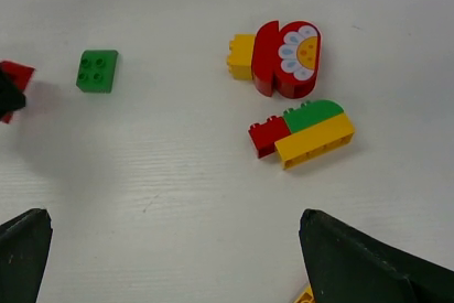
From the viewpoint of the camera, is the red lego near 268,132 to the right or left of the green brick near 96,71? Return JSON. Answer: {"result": "right"}
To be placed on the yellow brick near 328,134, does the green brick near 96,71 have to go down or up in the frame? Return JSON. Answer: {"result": "down"}
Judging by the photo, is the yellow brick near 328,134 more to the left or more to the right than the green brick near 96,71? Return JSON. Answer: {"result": "right"}
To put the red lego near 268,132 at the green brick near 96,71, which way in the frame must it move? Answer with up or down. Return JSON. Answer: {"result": "up"}
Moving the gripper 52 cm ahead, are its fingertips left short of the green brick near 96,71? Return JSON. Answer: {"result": false}
